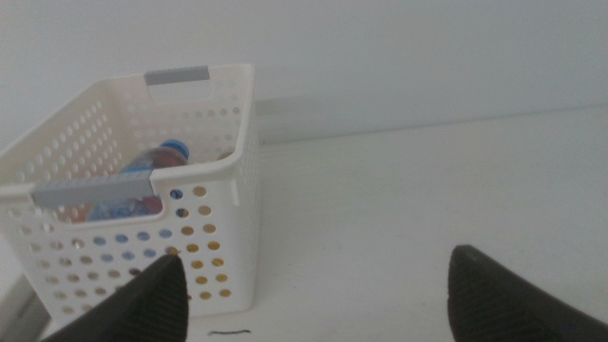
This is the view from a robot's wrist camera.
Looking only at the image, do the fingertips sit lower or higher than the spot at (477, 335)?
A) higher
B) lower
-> A)
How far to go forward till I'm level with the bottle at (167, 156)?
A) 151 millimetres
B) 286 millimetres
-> B)
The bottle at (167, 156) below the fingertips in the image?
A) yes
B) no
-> B)
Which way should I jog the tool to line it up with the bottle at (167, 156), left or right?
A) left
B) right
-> A)
